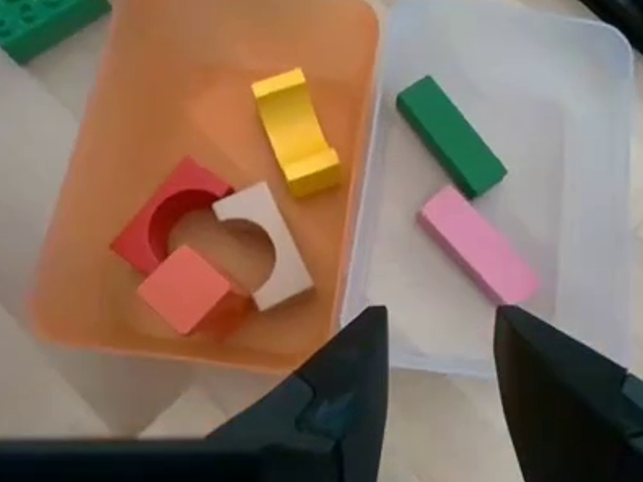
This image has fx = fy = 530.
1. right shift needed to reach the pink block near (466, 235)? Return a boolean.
true
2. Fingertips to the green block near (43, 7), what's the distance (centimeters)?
Distance from the claw tips to the green block near (43, 7) is estimated at 32.9 cm.
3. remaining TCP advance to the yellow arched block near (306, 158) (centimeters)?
Counting only the direction the gripper points, the yellow arched block near (306, 158) is ahead of the jaw tips by 18.6 cm.
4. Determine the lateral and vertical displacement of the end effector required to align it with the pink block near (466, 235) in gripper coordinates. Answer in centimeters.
The in-plane displacement from the gripper axis to the pink block near (466, 235) amounts to 2.6 cm to the right and 4.5 cm down.
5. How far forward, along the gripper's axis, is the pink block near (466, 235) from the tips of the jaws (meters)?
Along where the gripper points, the separation between its tips and the pink block near (466, 235) is 0.183 m.
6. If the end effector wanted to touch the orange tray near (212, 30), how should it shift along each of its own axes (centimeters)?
In the gripper frame, the offset from the fingertips to the orange tray near (212, 30) is 11.8 cm to the left, 6.3 cm up and 22.7 cm forward.
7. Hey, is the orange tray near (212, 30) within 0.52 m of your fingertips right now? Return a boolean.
true
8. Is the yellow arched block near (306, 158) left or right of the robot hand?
The yellow arched block near (306, 158) is positioned to the gripper's left.
